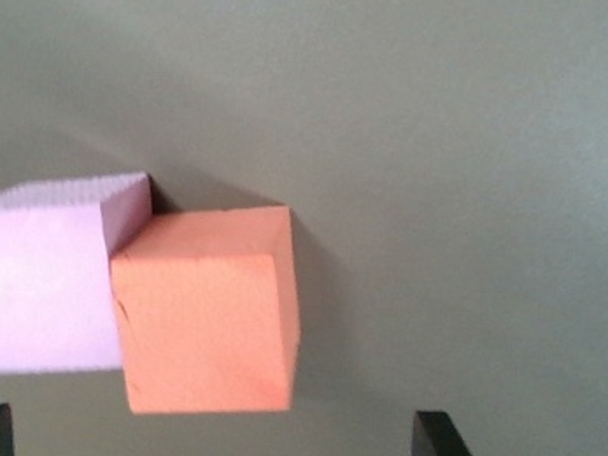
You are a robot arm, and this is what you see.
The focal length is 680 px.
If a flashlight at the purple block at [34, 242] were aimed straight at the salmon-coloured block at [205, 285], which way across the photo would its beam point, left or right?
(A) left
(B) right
B
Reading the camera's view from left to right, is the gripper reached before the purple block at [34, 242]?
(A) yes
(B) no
B
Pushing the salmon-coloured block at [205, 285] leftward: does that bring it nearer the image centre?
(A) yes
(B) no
B
